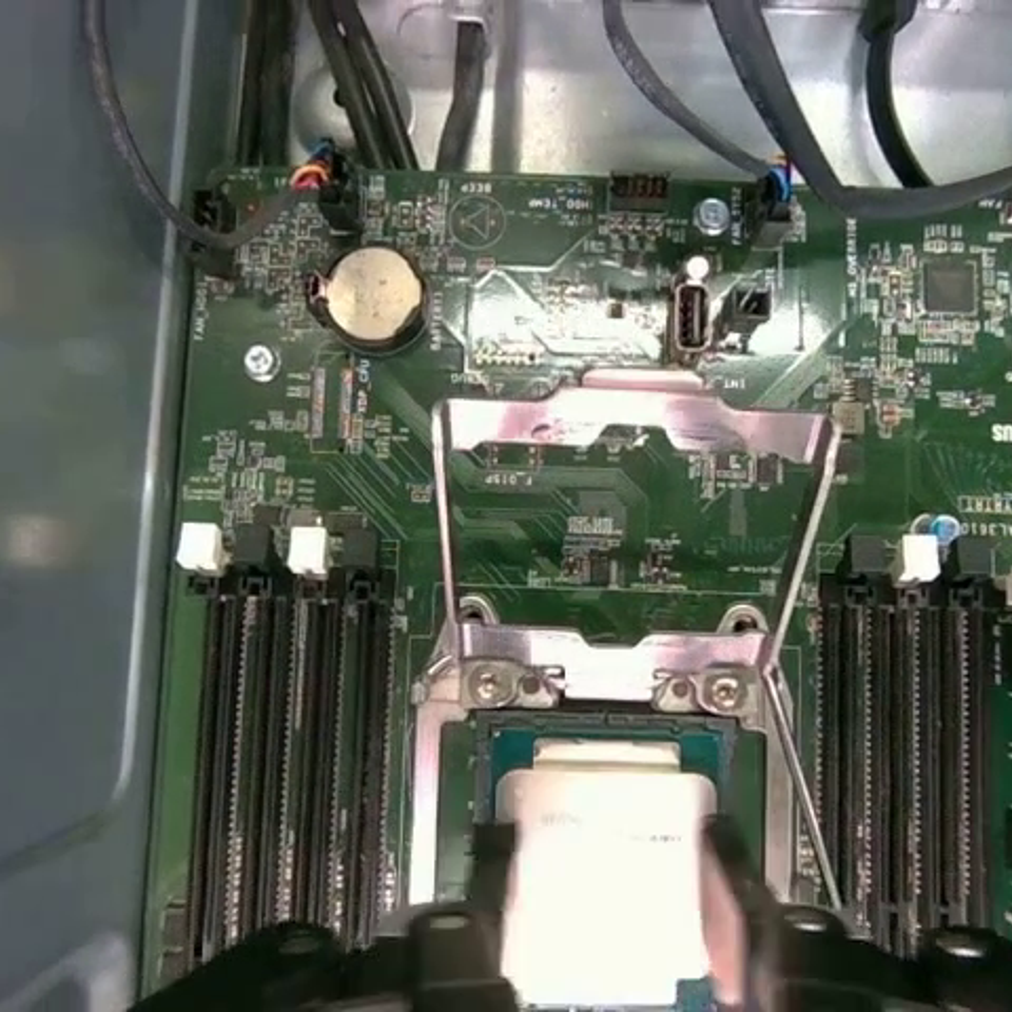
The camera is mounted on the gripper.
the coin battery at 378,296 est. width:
2.2 cm
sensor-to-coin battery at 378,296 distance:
17.2 cm
